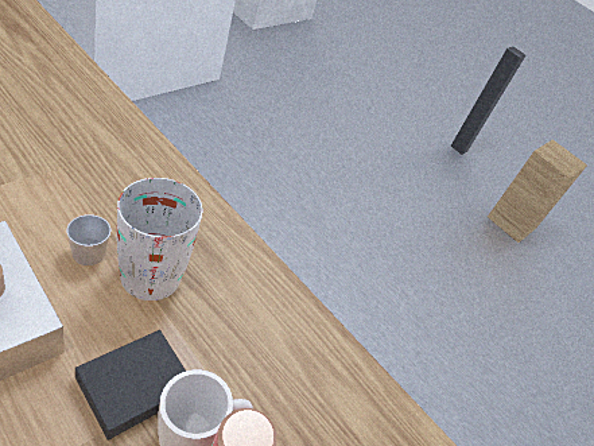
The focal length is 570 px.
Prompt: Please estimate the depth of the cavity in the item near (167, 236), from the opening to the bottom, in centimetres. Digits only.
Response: 12.9

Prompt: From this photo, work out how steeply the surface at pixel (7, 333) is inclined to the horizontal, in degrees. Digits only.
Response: 0

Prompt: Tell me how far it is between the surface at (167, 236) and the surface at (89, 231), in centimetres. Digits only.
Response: 17.2

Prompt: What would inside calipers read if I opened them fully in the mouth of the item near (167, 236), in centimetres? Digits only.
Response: 9.0

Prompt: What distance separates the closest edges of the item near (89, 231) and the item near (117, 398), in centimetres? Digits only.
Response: 12.9

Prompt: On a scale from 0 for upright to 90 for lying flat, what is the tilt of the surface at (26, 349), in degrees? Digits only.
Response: 1

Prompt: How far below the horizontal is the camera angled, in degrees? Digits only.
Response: 45

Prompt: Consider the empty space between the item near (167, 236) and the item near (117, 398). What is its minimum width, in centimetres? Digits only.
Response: 5.2

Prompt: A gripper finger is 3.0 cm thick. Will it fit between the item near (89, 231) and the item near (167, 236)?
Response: No

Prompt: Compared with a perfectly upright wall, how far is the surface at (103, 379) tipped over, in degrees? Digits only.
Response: 90

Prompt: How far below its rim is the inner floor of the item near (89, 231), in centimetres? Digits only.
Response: 3.9

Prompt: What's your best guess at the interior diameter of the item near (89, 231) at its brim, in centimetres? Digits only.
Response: 4.8

